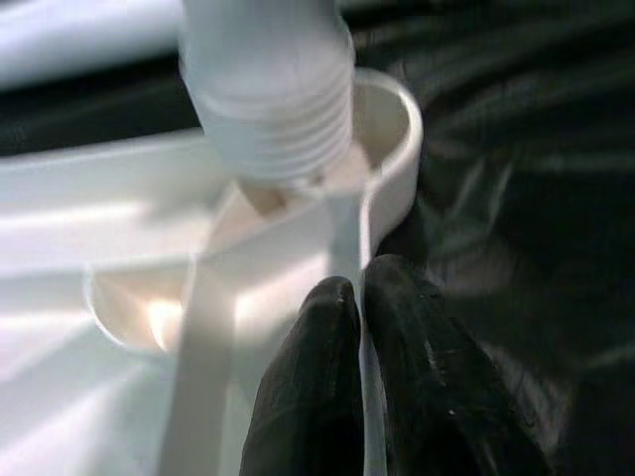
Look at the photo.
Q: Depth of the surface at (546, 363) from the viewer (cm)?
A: 11.0cm from the camera.
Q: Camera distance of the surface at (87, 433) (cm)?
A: Looks like 13.8cm.
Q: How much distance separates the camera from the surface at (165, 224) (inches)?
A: Close to 7.3in.
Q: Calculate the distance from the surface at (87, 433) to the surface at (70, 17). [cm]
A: Roughly 20.8cm in a straight line.
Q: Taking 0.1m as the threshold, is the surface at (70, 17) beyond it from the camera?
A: yes
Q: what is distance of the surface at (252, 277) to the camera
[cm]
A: I'd say 14.8cm.
